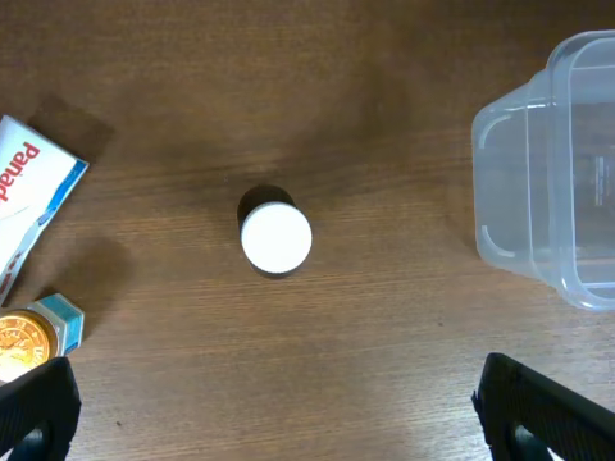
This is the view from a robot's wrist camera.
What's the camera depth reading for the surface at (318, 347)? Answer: Around 29.1 cm.
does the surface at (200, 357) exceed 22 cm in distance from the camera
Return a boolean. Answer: true
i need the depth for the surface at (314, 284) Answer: The surface at (314, 284) sits about 29.0 cm away.
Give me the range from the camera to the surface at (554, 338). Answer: Roughly 31.2 cm.
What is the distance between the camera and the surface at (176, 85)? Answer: Its depth is about 27.6 cm.
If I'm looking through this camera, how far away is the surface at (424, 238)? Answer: 29.9 cm from the camera.
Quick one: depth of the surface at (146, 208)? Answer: Roughly 27.5 cm from the viewpoint.
